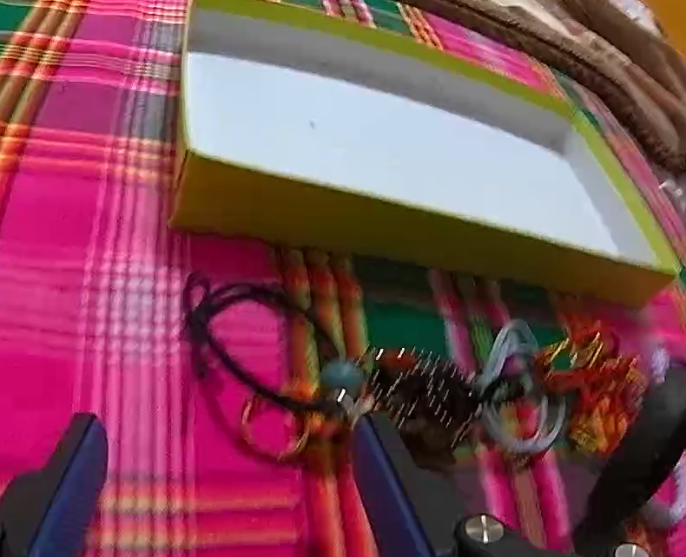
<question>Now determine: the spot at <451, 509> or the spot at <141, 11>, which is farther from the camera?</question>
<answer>The spot at <141, 11></answer>
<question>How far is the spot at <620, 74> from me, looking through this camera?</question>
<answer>69.9 centimetres</answer>
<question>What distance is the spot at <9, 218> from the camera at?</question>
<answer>15.1 centimetres</answer>
